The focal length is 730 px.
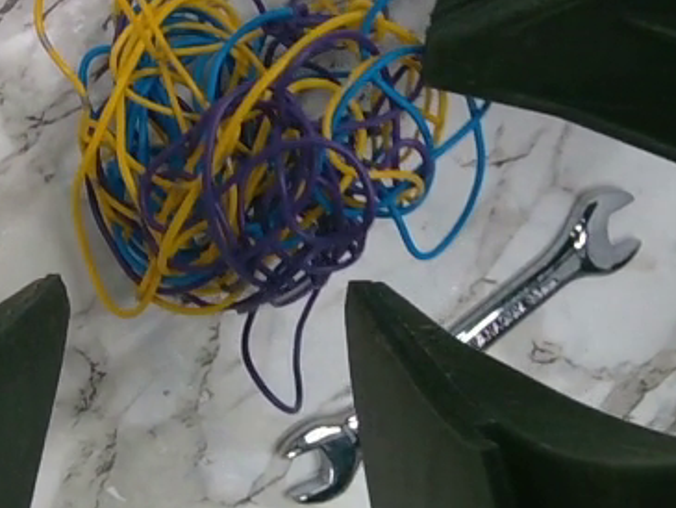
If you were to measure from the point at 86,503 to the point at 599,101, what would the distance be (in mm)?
162

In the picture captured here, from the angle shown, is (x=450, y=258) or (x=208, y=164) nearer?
(x=208, y=164)

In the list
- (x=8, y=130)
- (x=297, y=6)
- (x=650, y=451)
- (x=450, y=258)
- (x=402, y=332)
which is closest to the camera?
(x=650, y=451)

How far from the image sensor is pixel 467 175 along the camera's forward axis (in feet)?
0.772

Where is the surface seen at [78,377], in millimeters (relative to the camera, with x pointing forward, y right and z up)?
(190, -70, -33)

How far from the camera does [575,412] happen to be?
8.8 cm

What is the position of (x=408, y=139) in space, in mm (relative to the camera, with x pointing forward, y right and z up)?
(197, 18, 31)

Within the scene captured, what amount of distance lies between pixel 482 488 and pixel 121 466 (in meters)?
0.146

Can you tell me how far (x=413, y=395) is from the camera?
0.103m

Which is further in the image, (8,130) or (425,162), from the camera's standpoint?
(425,162)

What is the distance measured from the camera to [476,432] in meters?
0.081

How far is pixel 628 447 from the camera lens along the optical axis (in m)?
0.074

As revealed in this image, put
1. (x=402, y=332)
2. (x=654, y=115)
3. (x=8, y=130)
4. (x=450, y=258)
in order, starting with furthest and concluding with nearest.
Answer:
(x=450, y=258), (x=8, y=130), (x=654, y=115), (x=402, y=332)

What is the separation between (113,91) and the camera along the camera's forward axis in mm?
171

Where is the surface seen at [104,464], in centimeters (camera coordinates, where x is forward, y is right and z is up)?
(19.7, -6.4, -5.8)

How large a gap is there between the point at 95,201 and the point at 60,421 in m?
0.060

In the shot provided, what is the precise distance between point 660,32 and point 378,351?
7.3cm

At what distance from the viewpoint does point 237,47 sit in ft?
0.596

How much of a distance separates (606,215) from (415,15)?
3.82 inches

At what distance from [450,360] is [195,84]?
0.107 m

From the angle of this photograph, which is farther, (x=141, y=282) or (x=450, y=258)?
(x=450, y=258)

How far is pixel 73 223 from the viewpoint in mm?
183

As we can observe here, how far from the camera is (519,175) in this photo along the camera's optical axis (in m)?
0.244
